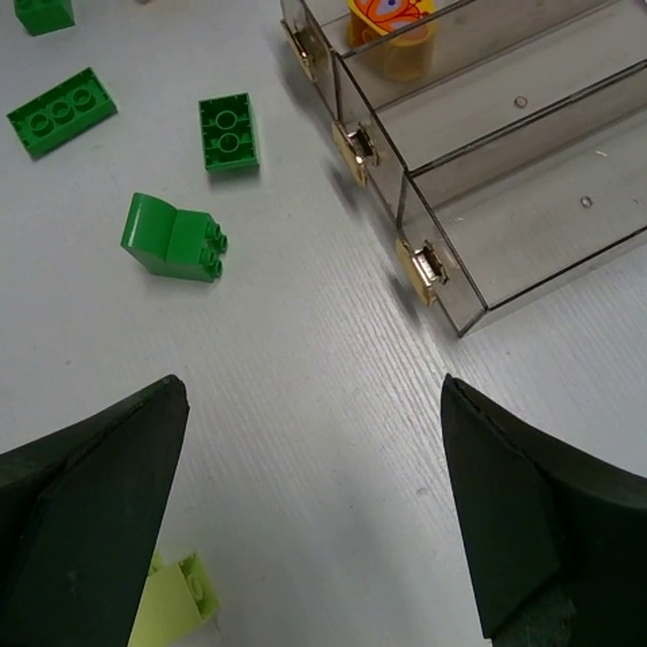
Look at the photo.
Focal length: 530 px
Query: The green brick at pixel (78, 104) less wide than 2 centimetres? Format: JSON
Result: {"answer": false}
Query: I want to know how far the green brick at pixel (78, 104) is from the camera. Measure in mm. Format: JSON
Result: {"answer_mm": 342}
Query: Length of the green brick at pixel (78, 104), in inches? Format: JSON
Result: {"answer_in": 2.5}
